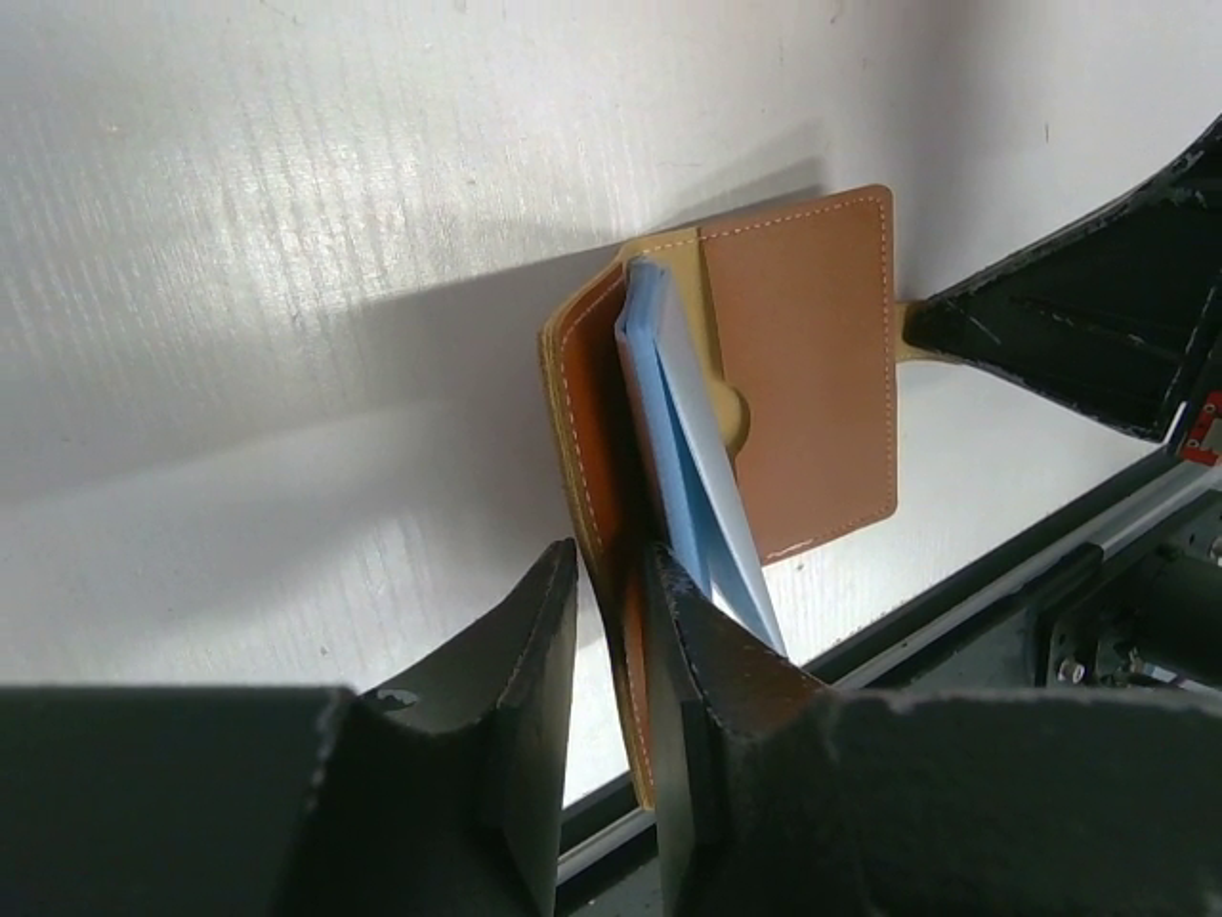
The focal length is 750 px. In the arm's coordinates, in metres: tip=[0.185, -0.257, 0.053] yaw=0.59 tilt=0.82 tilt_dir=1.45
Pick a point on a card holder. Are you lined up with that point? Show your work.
Card holder: at (787, 285)
Spot straight below the gripper: (510, 498)
Offset right in the picture ≈ 0.076 m
Offset up in the picture ≈ 0.049 m
Picture right, in the arm's axes = (cos(yaw), sin(yaw)) = (cos(0.59), sin(0.59)) = (0.831, 0.556)
Picture up, in the arm's axes = (-sin(yaw), cos(yaw)) = (-0.556, 0.831)
Move = offset right * picture right + offset up * picture up = 0.076 * (0.831, 0.556) + 0.049 * (-0.556, 0.831) = (0.036, 0.083) m
New position = tip + move = (0.185, -0.257) + (0.036, 0.083) = (0.221, -0.174) m
Distance to move = sqrt(0.036^2 + 0.083^2) = 0.090 m
Lined up (within 0.02 m)? 0.090 >= 0.02, so no
